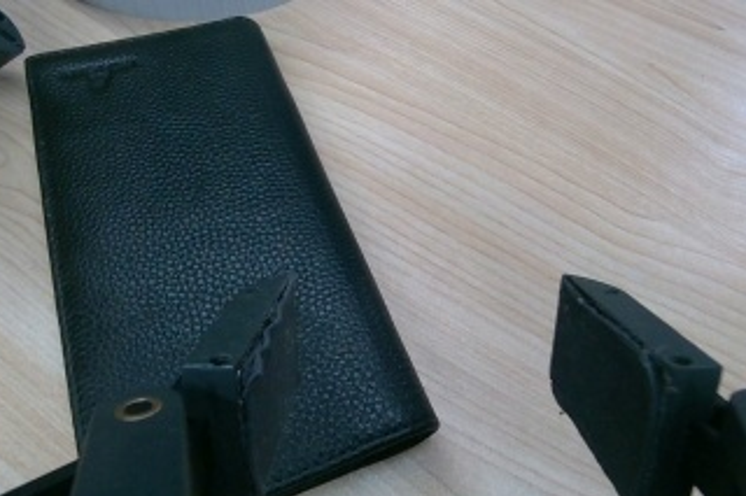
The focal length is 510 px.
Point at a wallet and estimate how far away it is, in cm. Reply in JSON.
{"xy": [189, 203], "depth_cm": 17.0}
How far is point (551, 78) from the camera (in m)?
0.242
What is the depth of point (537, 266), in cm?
19.0
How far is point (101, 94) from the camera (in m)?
0.190
